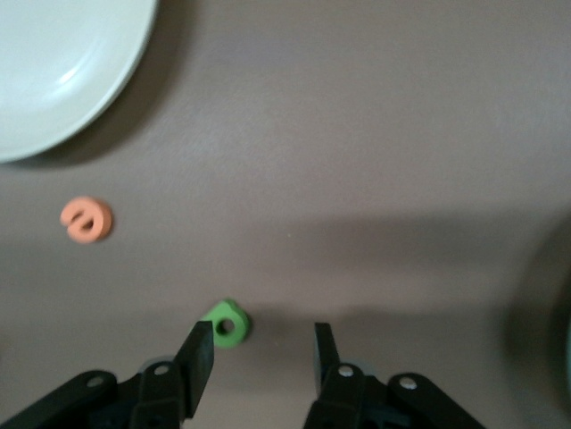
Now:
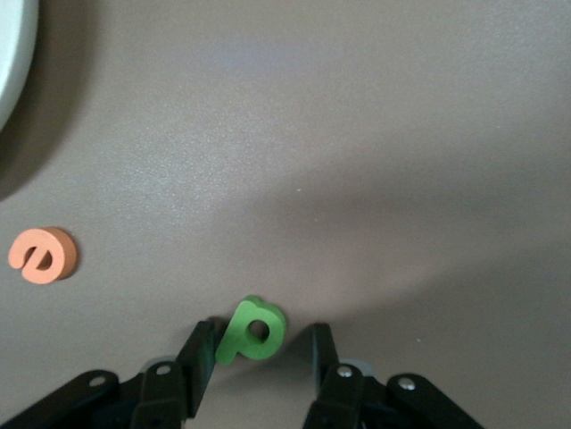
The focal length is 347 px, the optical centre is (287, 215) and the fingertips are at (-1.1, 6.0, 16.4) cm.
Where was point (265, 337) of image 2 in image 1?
[230, 332]
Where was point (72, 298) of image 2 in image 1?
[99, 261]
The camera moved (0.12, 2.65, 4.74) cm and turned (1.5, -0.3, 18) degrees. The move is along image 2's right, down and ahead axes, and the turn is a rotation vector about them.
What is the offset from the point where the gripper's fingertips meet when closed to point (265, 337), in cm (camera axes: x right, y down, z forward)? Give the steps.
Same point in image 1: (230, 332)
Lens distortion: small
Corrected for the turn = (230, 332) rotated by (-1.5, 0.3, -18) degrees = (272, 354)
Disparity in y = 354 - 337 = 17 px
Pixels from centre = 354 - 215 = 139 px
Depth = (focal length * move down - pixels from centre * move ahead) / disparity = (347 * 2.65 - 139 * 4.74) / 17 = (919.55 - 658.86) / 17 = 260.69 / 17 = 15.3 cm
Right of the camera = (x - centre x) * depth / focal length = (265 - 287) * 15.3 / 347 = -1.0 cm
Down from the camera = (y - centre y) * depth / focal length = (337 - 215) * 15.3 / 347 = 5.4 cm
From the fingertips = (right, down, depth) - fingertips = (-1.0, 5.4, 15.3) - (-1.1, 6.0, 16.4) = (0.1, -0.6, -1.1) cm
Would the fingertips close on that exact spot? yes
